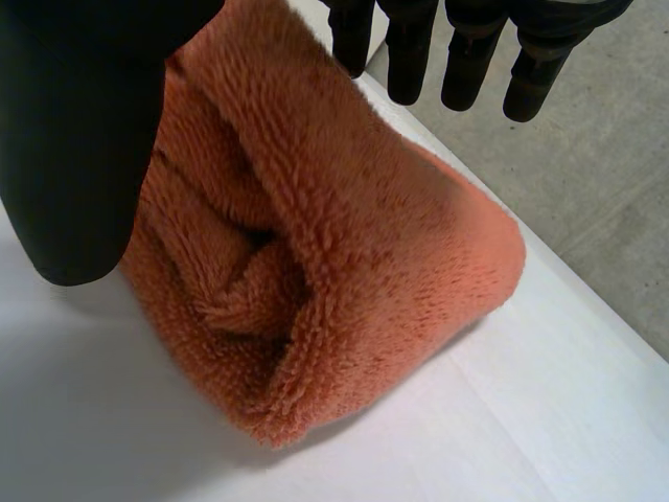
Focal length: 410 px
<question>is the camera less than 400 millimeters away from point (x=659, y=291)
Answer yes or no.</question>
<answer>no</answer>
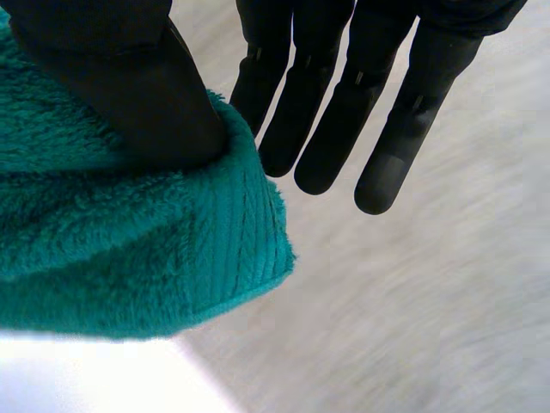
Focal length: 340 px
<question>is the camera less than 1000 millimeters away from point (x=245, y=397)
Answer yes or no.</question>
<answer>yes</answer>
